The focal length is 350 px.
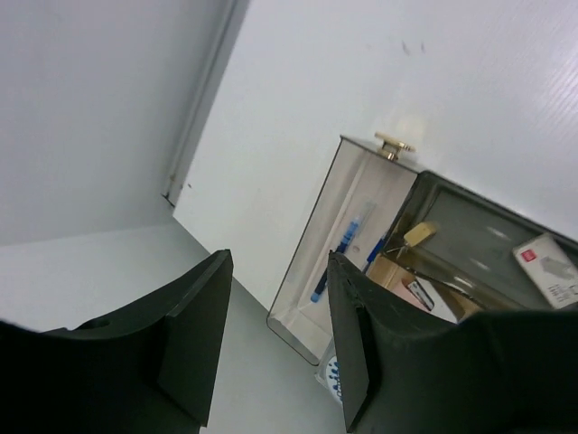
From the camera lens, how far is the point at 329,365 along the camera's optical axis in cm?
34.3

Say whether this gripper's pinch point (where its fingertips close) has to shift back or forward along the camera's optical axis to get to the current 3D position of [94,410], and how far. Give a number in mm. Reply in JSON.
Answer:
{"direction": "back", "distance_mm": 95}

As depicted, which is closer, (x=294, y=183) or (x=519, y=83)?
(x=519, y=83)

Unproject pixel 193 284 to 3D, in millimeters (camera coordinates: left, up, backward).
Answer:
(29, -20, -106)

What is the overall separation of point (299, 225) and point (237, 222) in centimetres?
10.1

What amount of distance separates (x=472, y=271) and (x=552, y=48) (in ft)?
0.64

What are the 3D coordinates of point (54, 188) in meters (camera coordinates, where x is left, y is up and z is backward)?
(0.326, 0.039, -0.481)

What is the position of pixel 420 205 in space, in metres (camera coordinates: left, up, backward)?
(-0.122, 0.011, -0.335)

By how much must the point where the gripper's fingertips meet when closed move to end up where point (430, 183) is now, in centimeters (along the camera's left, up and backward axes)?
(-13.2, 5.0, -17.1)

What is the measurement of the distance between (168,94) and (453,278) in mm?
456

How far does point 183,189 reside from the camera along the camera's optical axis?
0.55 meters

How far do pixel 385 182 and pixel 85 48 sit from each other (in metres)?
0.38

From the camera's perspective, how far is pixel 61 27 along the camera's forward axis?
0.38 m

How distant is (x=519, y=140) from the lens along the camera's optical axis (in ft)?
0.97

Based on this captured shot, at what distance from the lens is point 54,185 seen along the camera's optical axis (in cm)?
47.8

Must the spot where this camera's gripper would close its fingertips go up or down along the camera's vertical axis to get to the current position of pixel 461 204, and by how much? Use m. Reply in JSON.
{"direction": "up", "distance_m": 0.030}

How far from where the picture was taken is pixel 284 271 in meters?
0.45

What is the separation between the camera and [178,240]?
0.65 m

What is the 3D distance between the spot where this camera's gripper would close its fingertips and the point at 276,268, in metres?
0.31

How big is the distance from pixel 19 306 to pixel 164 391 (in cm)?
45.3

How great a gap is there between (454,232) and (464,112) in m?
0.11

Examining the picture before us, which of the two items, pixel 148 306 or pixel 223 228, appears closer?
pixel 148 306

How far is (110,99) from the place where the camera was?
0.47 meters

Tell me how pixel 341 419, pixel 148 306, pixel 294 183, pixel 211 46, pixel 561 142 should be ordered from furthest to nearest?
pixel 211 46 → pixel 341 419 → pixel 294 183 → pixel 561 142 → pixel 148 306

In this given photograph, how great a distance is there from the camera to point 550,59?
0.28 m

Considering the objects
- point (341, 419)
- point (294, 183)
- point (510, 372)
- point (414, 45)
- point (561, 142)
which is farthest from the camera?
point (341, 419)
